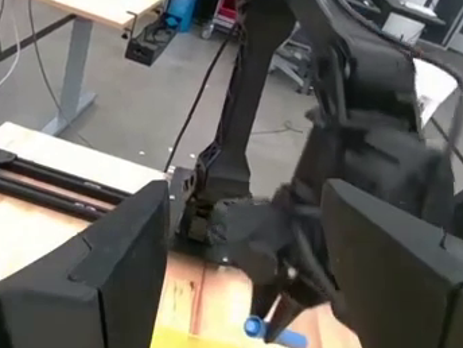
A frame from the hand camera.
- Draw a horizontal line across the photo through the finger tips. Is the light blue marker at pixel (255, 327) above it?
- No.
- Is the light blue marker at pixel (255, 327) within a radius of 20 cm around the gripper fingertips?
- No.
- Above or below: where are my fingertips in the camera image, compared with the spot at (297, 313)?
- Above.
